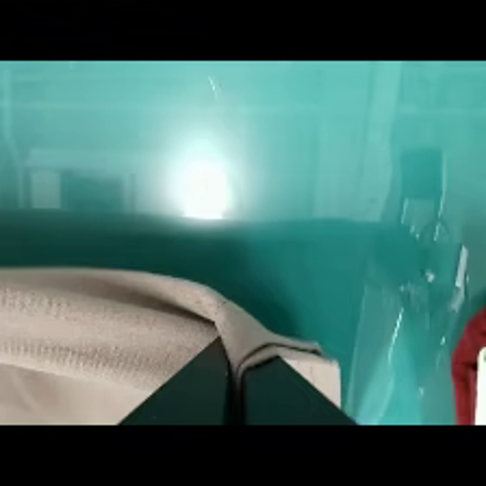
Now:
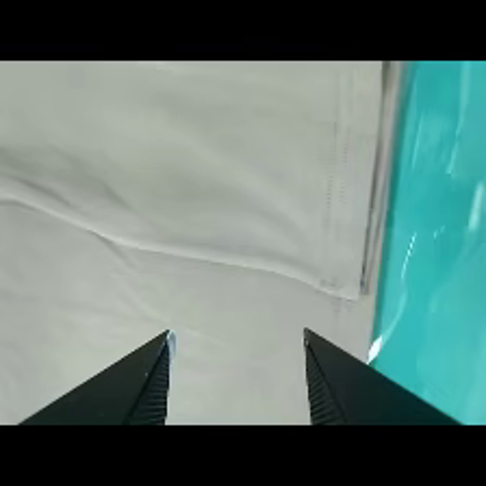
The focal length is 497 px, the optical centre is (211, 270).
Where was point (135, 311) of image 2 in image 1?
out of view
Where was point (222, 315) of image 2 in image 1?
out of view
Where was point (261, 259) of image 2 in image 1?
out of view
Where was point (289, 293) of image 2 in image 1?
out of view
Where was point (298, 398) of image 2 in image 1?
out of view
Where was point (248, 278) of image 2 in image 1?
out of view
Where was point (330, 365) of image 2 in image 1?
on the gripper
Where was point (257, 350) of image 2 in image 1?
out of view
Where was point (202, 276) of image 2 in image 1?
out of view
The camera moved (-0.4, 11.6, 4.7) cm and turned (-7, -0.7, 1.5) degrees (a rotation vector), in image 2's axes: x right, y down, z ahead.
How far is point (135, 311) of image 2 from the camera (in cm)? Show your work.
Same point in image 1: out of view, so can't triangulate
Depth ≈ 34.2 cm
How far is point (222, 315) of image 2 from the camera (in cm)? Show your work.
Same point in image 1: out of view, so can't triangulate
Depth ≈ 32.3 cm
